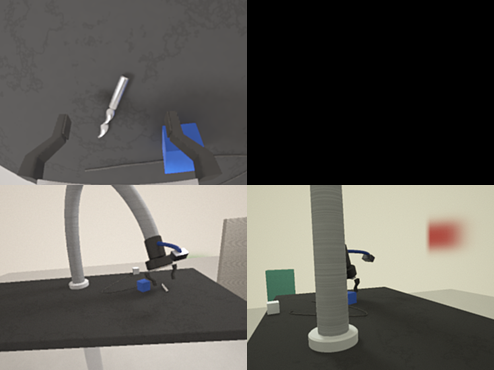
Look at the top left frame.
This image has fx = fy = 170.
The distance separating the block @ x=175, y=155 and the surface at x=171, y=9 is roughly 128 mm.
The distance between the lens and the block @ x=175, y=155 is 148 mm.
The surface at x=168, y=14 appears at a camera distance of 123 mm.
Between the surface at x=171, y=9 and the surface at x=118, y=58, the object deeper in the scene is the surface at x=118, y=58.
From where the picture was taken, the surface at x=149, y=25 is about 130 mm away.
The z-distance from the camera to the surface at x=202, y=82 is 149 mm.
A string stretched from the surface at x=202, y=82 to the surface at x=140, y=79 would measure 59 mm.
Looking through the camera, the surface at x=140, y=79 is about 154 mm away.
